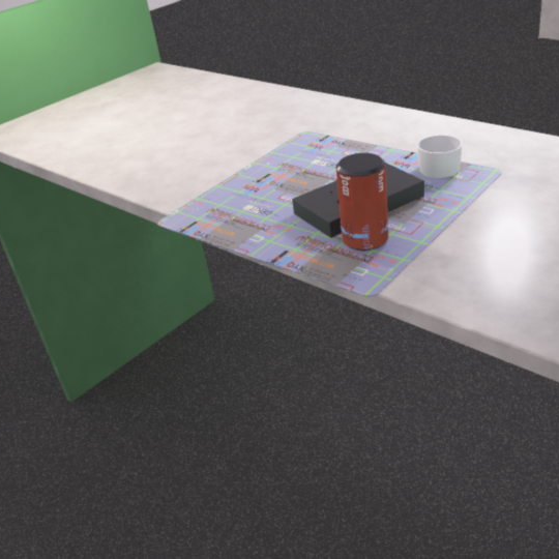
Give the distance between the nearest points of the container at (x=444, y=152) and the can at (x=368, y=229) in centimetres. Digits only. 17.5
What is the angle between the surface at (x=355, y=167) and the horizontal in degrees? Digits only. 1
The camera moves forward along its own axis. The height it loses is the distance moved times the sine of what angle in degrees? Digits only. 34
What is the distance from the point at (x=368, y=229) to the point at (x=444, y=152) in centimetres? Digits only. 24.1
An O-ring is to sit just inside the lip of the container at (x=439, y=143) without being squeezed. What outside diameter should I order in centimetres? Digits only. 6.8
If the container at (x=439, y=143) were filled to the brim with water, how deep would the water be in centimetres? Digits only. 3.8
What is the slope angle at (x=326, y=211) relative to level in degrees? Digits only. 1
